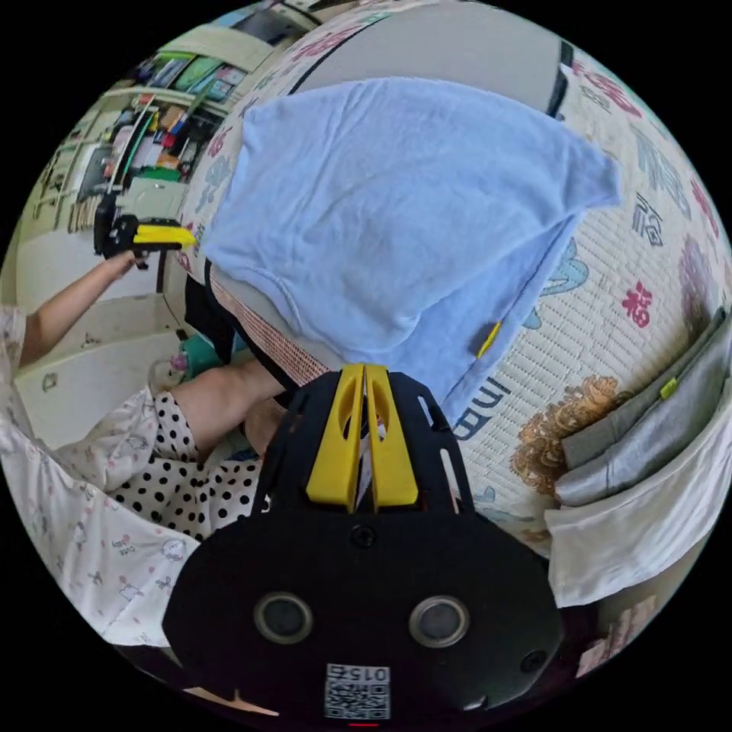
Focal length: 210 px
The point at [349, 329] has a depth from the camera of 284 millimetres.
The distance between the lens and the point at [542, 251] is 178 millimetres.
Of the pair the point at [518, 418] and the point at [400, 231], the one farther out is the point at [518, 418].
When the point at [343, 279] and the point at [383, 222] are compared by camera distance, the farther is the point at [343, 279].
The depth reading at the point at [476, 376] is 248 millimetres.
